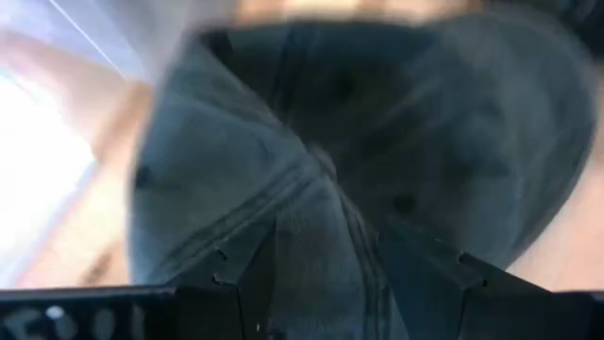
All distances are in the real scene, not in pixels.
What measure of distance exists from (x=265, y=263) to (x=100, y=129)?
181mm

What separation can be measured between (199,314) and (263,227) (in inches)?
1.88

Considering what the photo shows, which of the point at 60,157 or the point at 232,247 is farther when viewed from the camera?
the point at 60,157

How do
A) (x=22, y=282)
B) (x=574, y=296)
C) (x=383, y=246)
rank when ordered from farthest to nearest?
(x=22, y=282), (x=383, y=246), (x=574, y=296)

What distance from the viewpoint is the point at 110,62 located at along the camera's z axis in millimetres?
224

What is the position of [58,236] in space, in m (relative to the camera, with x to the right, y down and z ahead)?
(-0.141, 0.036, 0.173)

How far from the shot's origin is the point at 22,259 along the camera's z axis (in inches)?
6.53

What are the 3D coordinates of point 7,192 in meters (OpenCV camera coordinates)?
(-0.177, 0.011, 0.180)

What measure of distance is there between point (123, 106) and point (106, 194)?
0.065m

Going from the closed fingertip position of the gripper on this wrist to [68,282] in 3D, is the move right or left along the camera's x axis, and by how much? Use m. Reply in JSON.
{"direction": "left", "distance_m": 0.138}

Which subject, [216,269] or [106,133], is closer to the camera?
[216,269]

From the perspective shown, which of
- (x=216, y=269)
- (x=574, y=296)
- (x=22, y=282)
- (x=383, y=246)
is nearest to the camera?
(x=574, y=296)

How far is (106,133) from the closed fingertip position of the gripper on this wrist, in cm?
17.5

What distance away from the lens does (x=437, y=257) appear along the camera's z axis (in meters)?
0.073

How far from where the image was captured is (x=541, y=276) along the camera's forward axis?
0.603 feet

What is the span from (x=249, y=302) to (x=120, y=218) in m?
0.147

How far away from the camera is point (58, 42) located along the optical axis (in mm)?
227

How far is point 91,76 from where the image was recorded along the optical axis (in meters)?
0.219

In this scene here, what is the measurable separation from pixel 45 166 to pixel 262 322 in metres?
0.189

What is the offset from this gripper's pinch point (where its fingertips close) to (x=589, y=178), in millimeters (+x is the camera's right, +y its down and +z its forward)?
(190, -15, 103)

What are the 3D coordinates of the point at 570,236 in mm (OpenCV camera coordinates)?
(175, 42, 199)

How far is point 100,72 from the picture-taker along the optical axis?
221 millimetres

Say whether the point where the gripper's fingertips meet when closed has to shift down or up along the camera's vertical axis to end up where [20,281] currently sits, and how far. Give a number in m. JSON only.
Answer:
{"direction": "down", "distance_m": 0.039}

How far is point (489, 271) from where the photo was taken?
0.217ft

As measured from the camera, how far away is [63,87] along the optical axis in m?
0.213

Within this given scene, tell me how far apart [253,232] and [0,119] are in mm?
223
